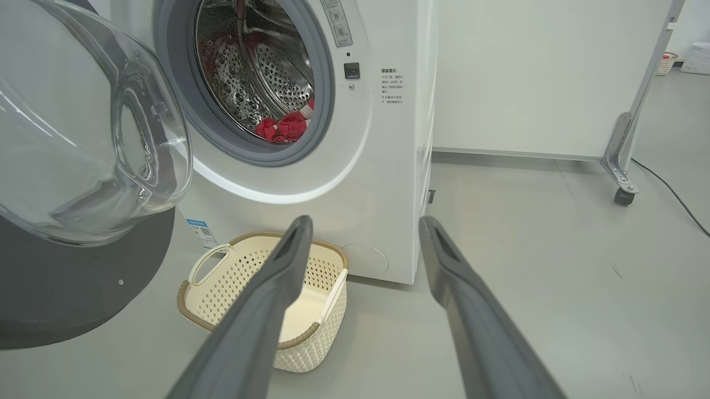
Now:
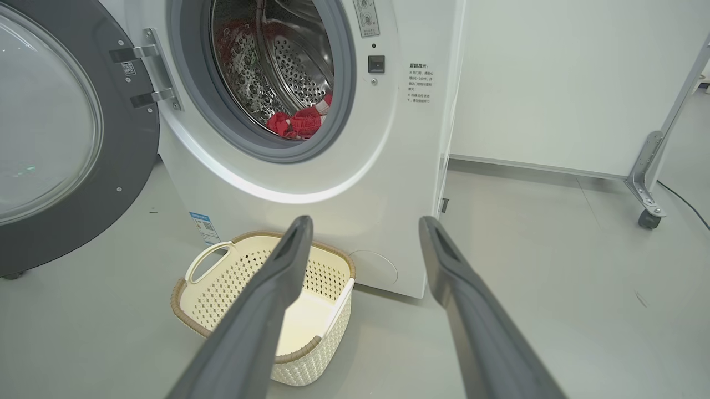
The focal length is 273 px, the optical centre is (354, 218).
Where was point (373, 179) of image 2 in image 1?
[358, 176]
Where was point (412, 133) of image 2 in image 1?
[389, 131]
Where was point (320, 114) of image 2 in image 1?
[305, 118]
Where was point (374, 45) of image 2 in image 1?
[348, 54]
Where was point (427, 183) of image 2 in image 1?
[407, 176]
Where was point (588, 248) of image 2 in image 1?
[568, 227]
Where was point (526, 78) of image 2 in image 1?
[500, 70]
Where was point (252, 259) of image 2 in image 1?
[250, 259]
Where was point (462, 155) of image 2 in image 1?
[446, 148]
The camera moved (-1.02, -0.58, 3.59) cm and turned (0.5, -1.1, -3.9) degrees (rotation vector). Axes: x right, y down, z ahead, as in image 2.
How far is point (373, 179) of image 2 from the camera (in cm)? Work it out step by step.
Same point in image 1: (358, 176)
Lens distortion: small
Corrected for the turn = (358, 176) rotated by (-0.5, 1.1, 3.9) degrees = (366, 179)
Shift in x = 366 - 373 = -7 px, too small to triangulate
Depth by eye ~ 43.8 cm
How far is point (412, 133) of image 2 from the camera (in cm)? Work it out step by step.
Same point in image 1: (389, 131)
Lens distortion: small
Corrected for the turn = (389, 131) rotated by (-0.5, 1.1, 3.9) degrees = (400, 136)
Shift in x = 400 - 412 = -12 px
Pixels from centre = 400 - 354 = 46 px
Depth = (focal length * move right - pixels from centre * move ahead) / shift = (273 * (-1.02) - 46 * 3.59) / (-12) = (-278.46 - 165.14) / (-12) = -443.6 / (-12) = 37.0 cm
